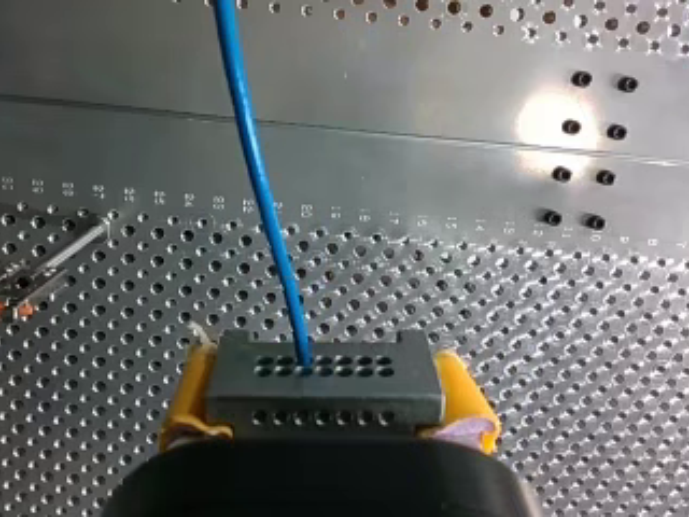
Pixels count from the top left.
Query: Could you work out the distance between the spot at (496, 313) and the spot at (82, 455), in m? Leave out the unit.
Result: 0.328
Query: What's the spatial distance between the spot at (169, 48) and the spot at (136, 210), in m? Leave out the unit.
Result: 0.107
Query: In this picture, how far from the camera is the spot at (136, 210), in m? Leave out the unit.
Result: 0.435
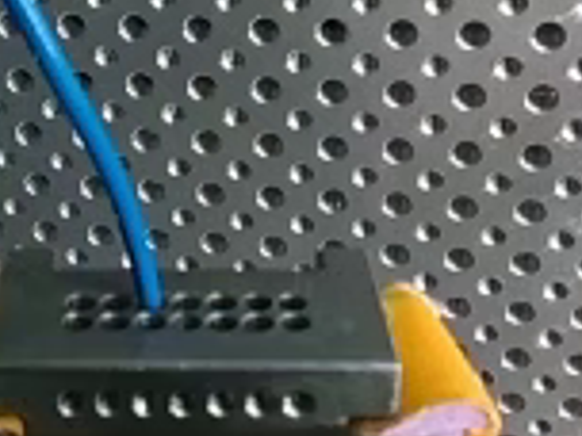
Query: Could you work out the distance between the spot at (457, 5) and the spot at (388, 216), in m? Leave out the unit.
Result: 0.077
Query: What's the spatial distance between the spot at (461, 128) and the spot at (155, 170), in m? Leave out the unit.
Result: 0.099
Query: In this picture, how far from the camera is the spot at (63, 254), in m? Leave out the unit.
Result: 0.403
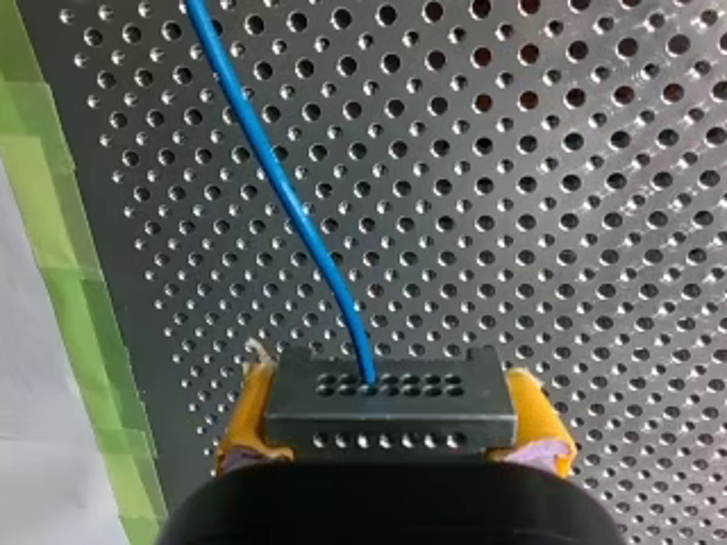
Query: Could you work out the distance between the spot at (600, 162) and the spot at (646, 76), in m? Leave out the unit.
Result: 0.042
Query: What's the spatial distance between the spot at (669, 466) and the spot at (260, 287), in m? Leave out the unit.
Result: 0.265
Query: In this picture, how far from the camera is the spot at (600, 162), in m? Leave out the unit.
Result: 0.319
